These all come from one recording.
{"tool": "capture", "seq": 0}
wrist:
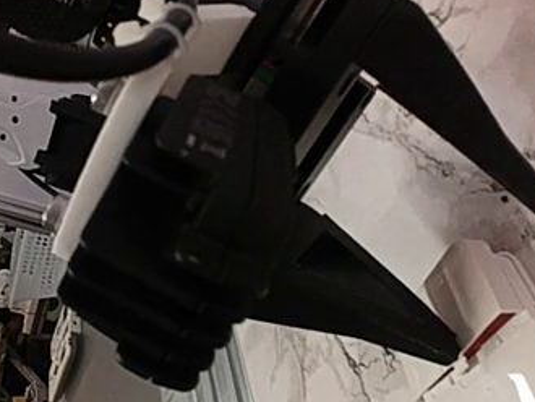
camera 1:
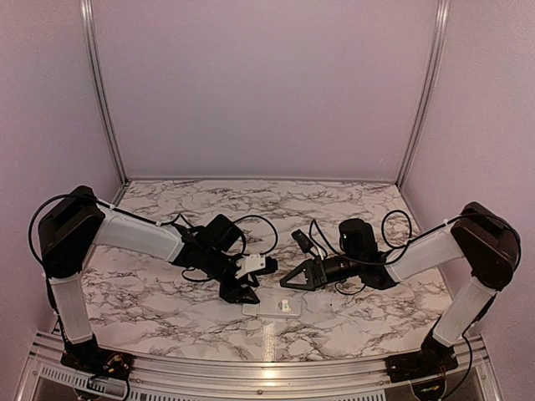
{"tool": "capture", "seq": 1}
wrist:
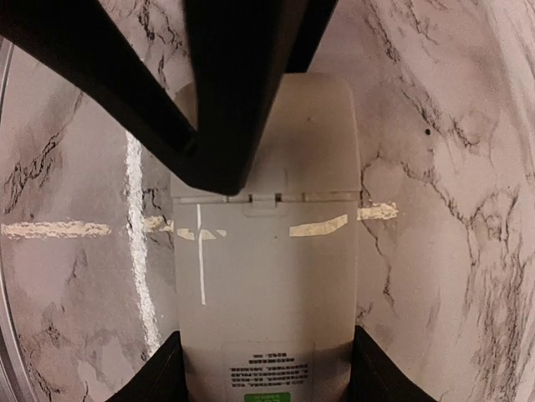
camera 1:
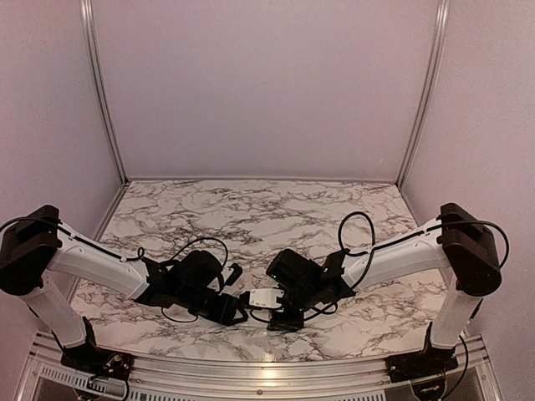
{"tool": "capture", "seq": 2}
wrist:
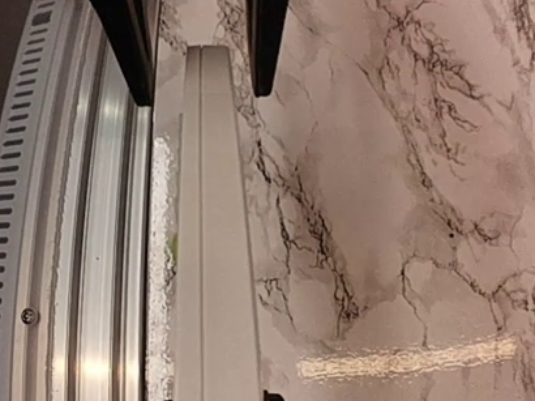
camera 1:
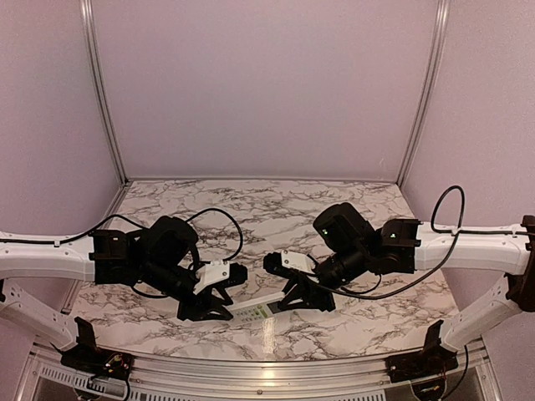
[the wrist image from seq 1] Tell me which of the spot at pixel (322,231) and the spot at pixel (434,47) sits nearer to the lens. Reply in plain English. The spot at pixel (322,231) is nearer.
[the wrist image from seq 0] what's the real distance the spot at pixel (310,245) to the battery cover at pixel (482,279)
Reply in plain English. Somewhere around 5.7 cm.
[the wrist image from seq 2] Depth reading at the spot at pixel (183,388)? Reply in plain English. 7.0 cm.
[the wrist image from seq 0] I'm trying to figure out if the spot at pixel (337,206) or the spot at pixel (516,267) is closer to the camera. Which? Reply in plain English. The spot at pixel (516,267) is closest.
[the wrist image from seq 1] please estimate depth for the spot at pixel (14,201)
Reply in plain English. Around 8.9 cm.
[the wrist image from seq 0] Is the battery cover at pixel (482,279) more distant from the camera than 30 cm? no
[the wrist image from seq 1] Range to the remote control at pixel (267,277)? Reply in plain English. It's roughly 7.8 cm from the lens.
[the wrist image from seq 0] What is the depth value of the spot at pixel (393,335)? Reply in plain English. It's about 15.6 cm away.
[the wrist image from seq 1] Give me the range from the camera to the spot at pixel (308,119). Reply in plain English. Maybe 7.9 cm.
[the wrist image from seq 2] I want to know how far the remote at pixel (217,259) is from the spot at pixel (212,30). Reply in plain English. Approximately 27.6 cm.
